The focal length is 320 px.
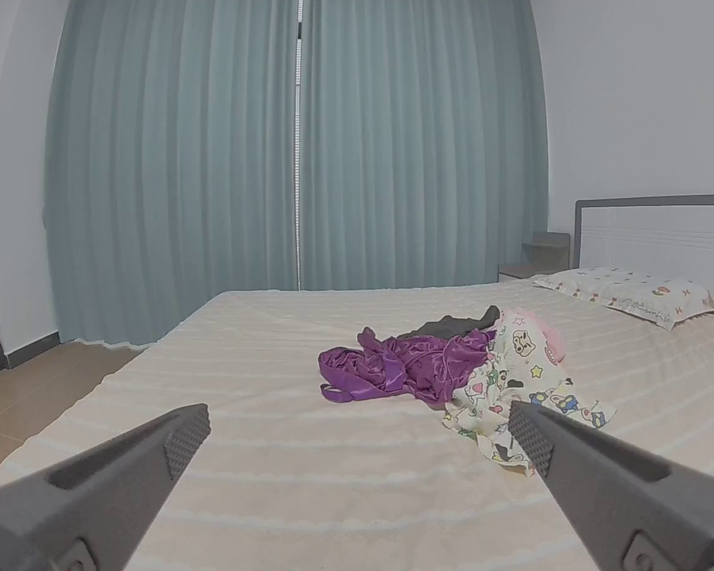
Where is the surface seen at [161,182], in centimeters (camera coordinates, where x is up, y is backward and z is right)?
(56.4, -158.1, -111.2)

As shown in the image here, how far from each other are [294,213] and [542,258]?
1600mm

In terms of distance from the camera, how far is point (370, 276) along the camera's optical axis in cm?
184.5

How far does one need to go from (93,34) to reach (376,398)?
263.1 centimetres

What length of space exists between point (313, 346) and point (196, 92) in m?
1.62

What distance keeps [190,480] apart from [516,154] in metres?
2.23

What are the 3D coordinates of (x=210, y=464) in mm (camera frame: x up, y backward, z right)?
(-258, -405, -206)

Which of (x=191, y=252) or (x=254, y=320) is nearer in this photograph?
(x=254, y=320)

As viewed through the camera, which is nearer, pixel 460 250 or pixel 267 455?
pixel 267 455

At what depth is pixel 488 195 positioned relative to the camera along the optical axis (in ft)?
6.12

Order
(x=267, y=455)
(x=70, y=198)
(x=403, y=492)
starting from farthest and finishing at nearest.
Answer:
1. (x=70, y=198)
2. (x=267, y=455)
3. (x=403, y=492)

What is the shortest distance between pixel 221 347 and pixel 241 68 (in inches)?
61.59

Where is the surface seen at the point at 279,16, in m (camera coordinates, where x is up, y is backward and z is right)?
(1.568, -1.463, -0.464)

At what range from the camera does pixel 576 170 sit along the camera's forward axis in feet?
5.29

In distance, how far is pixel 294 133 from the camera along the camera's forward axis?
1624 millimetres

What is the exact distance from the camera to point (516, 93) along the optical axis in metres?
1.75

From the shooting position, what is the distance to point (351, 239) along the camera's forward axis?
5.872 feet

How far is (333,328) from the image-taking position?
98.1 cm

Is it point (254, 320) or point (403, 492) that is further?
point (254, 320)

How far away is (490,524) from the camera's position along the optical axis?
30.3 cm

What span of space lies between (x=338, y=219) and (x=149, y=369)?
128.7cm

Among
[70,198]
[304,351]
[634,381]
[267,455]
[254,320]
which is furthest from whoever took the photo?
[70,198]

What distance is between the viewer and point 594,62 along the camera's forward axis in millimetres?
1263
